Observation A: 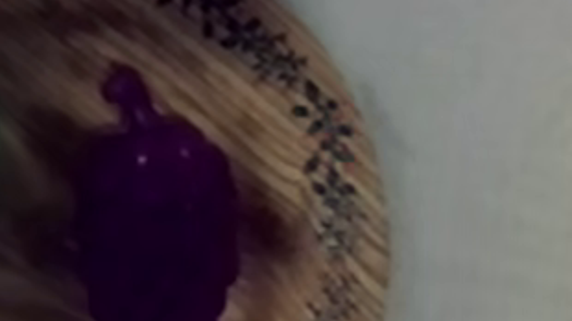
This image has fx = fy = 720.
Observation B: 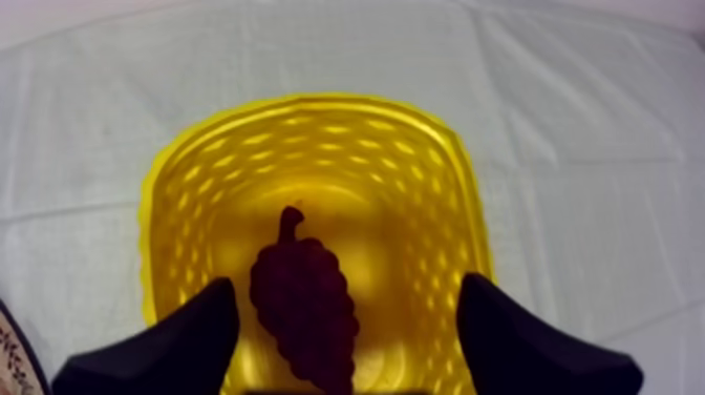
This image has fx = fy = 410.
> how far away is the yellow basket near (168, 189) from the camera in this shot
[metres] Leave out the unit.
0.199
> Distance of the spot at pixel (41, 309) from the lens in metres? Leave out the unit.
0.249
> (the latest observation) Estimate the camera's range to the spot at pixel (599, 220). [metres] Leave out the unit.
0.342
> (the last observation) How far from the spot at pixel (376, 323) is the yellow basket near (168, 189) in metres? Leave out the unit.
0.172
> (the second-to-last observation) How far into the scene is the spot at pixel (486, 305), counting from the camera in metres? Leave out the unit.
0.321
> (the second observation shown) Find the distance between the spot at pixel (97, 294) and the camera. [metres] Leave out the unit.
0.261
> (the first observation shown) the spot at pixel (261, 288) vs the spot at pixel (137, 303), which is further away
spot at pixel (261, 288)
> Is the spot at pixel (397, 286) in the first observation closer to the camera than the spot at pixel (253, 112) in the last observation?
no
